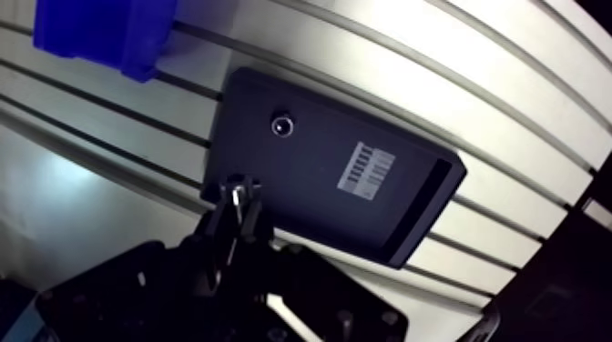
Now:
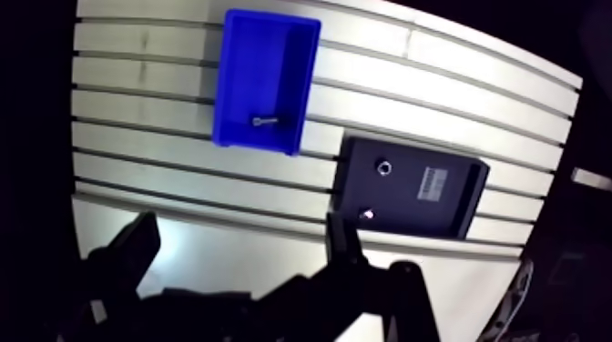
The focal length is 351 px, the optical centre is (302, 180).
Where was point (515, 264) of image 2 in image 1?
[474, 317]
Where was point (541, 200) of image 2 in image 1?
[538, 242]
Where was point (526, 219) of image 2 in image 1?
[508, 263]
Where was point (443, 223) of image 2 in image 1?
[373, 235]
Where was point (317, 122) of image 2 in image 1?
[194, 36]
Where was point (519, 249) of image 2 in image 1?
[486, 299]
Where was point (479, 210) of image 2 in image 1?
[436, 230]
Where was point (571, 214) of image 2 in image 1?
[570, 246]
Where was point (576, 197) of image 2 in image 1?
[581, 231]
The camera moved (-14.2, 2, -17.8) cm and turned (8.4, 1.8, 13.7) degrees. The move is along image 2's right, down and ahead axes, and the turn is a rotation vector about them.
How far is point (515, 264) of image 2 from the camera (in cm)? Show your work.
Same point in image 1: (474, 317)
Lens distortion: too large to triangulate
Depth by eye ≈ 54.5 cm
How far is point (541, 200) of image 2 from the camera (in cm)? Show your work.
Same point in image 1: (538, 242)
Lens distortion: too large to triangulate
Depth by eye ≈ 51.4 cm
